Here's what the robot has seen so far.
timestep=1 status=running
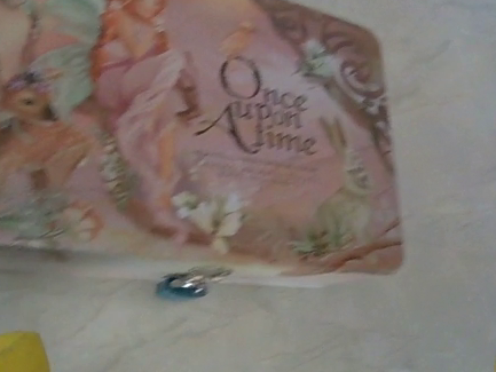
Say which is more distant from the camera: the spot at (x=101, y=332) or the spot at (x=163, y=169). spot at (x=101, y=332)
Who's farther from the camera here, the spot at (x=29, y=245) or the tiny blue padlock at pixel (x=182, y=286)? tiny blue padlock at pixel (x=182, y=286)
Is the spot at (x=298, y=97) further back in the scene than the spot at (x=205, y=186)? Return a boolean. true
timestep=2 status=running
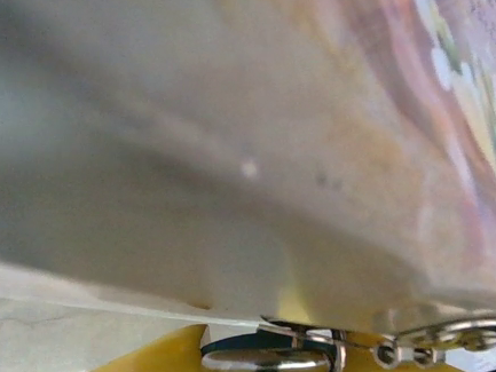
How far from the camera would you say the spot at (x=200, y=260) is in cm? 4.5
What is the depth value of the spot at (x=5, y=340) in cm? 14.8
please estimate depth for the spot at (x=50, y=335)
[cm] 15.8
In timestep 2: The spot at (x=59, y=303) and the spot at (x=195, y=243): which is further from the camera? spot at (x=59, y=303)
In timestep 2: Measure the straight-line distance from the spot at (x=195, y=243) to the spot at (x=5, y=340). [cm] 13.5
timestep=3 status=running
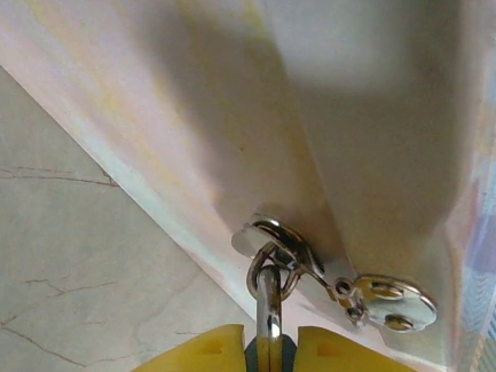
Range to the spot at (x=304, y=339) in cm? 8.3
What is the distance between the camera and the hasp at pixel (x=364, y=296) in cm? 7.9
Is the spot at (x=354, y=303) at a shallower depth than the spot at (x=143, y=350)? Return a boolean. true
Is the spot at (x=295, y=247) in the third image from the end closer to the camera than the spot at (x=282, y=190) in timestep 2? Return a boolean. false
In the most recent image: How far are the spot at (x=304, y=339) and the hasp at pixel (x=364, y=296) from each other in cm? 1.4
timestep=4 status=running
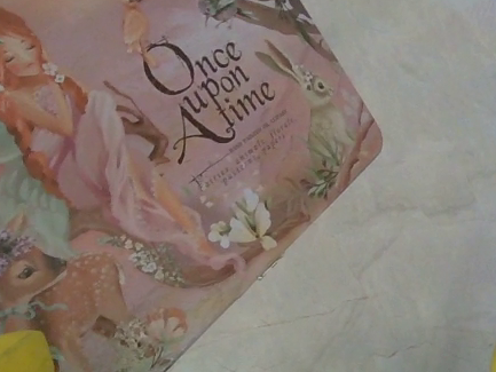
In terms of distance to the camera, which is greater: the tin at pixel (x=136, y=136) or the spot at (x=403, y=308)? spot at (x=403, y=308)
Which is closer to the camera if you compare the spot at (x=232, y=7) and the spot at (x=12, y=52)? spot at (x=12, y=52)
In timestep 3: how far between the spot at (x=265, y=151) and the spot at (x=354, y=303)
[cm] 3.9
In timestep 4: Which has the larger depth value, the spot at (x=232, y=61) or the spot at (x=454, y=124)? spot at (x=454, y=124)
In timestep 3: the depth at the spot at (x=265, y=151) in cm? 6.4
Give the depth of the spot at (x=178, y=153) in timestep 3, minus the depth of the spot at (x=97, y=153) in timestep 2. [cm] 4.3
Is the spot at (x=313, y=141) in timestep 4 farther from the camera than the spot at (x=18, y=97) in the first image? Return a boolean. true
